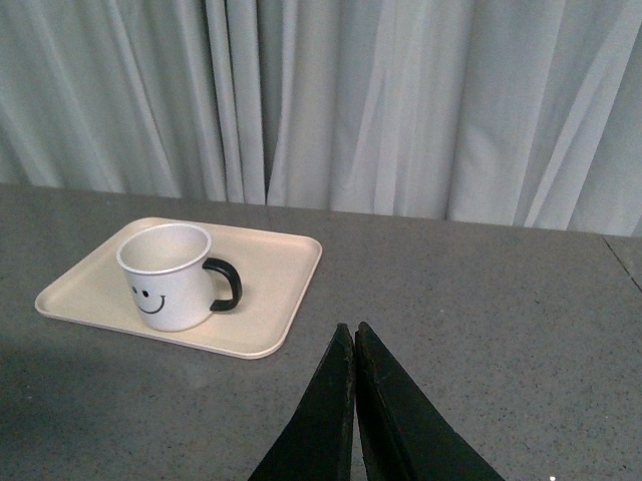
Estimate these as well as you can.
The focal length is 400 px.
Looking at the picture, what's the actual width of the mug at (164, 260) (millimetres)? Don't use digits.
eighty-seven millimetres

